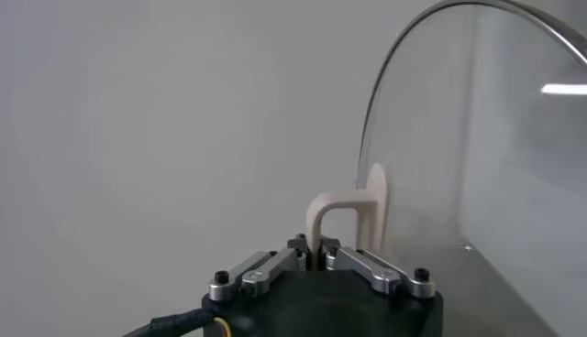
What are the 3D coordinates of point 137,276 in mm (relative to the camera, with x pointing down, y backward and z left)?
(255, -728, 388)

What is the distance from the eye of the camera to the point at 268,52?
57.9 cm

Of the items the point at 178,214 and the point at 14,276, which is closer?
the point at 178,214

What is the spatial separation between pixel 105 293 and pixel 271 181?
0.52m

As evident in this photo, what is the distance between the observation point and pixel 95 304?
75.7 centimetres

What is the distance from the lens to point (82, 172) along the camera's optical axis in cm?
66.7

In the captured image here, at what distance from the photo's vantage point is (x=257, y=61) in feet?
1.92

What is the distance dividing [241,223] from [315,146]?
24.1 cm

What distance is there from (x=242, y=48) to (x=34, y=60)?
43.2 centimetres

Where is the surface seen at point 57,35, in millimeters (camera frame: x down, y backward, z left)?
(-272, -595, 477)

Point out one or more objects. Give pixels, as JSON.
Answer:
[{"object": "lid", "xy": [478, 137]}]

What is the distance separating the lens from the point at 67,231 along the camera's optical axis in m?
0.71

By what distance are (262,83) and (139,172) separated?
1.100 ft

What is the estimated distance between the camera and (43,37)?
59.7cm

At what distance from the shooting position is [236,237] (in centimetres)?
68.7

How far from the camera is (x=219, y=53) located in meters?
0.59

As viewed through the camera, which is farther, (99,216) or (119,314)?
(119,314)
